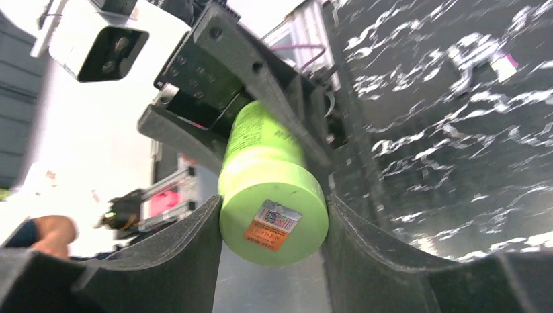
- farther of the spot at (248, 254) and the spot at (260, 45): the spot at (260, 45)
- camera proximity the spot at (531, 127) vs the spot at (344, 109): the spot at (531, 127)
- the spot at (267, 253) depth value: 13.8 cm
